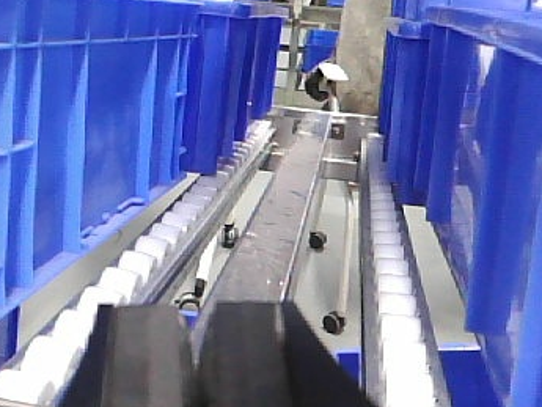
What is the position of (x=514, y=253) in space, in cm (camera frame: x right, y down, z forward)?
(10.5, 2.1, 35.6)

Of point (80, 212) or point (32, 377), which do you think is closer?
point (32, 377)

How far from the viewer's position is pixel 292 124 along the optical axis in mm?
1166

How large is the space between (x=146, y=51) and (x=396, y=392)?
0.299m

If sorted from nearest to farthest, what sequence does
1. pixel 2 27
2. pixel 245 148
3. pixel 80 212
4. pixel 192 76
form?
pixel 2 27
pixel 80 212
pixel 192 76
pixel 245 148

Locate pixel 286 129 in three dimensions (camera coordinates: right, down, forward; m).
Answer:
(0.024, -0.111, 1.162)

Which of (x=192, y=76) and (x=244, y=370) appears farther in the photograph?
(x=192, y=76)

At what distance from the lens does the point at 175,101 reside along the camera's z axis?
0.635 metres

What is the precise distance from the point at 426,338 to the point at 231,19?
15.25 inches

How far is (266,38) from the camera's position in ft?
3.275

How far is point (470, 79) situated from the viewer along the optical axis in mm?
547

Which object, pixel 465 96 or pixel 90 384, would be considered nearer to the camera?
pixel 90 384

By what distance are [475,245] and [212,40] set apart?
392mm

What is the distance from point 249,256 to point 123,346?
380 mm

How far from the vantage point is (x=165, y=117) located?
62.9cm

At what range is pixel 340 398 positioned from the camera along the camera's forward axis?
0.091 m

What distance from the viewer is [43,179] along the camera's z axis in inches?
15.87

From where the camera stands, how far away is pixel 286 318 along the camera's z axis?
110 millimetres

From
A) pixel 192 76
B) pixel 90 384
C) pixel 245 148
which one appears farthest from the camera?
pixel 245 148

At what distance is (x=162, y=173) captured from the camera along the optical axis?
639 millimetres

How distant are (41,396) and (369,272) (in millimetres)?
315

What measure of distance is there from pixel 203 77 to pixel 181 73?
0.077 metres

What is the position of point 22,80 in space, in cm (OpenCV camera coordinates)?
(-11.7, -5.8, 35.6)
